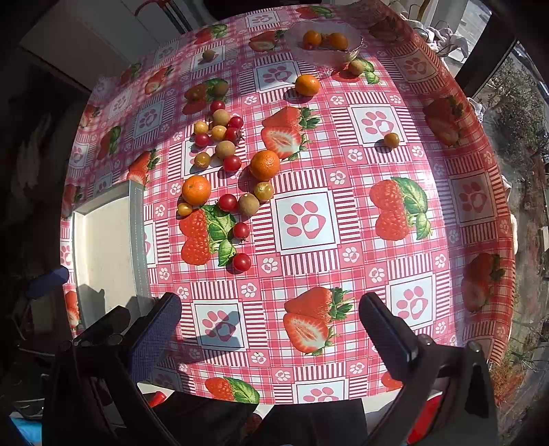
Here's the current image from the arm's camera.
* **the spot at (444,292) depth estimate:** 20.4 cm
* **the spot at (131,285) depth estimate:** 29.2 cm
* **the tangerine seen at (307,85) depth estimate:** 23.7 cm
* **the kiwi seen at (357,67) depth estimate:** 23.2 cm
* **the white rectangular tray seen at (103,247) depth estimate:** 31.3 cm
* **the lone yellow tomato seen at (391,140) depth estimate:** 21.9 cm
